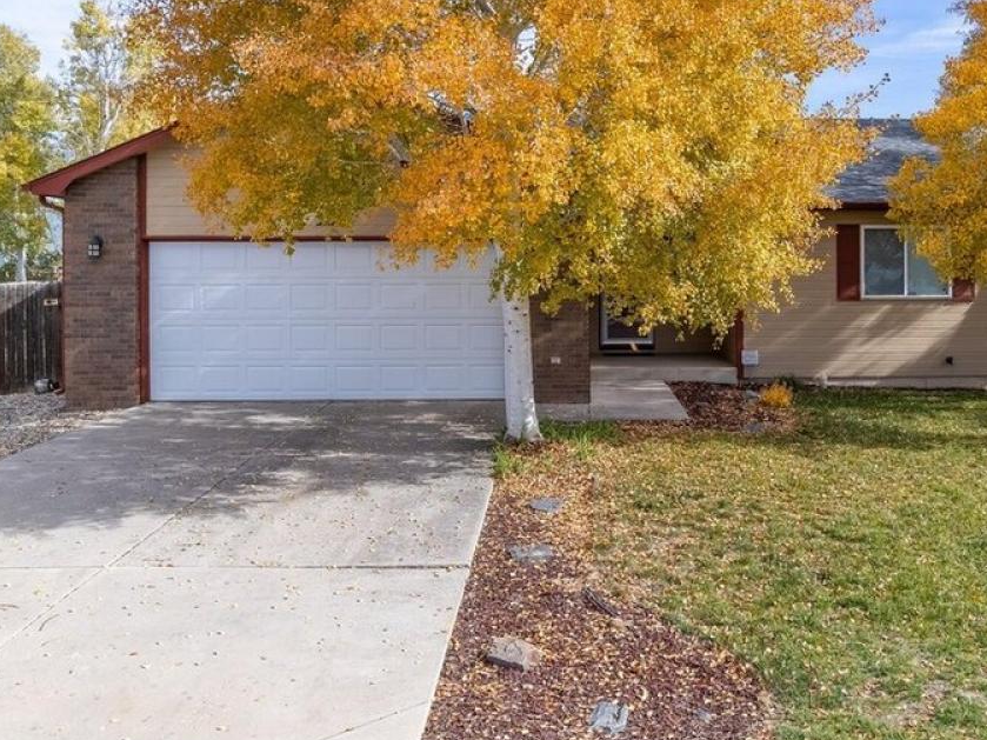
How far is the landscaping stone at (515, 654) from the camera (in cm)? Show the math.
Opposite edges: (486, 647), (540, 659)
Real span: about 25.5 cm
Span in the image = sqrt((540 - 486)^2 + (659 - 647)^2) = 55 px
Focal length: about 920 px
Depth = focal length * real span / span in the image = 920 * 25.5 / 55 = 426.5 cm
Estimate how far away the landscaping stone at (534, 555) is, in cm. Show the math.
Opposite edges: (509, 556), (554, 553)
Real span: about 28.3 cm
Span in the image = sqrt((554 - 509)^2 + (556 - 553)^2) = 45 px
Depth = focal length * real span / span in the image = 920 * 28.3 / 45 = 578.6 cm
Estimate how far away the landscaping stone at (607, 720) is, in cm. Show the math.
Opposite edges: (589, 718), (628, 718)
Real span: about 15.7 cm
Span in the image = 628 - 589 = 39 px
Depth = focal length * real span / span in the image = 920 * 15.7 / 39 = 370.4 cm
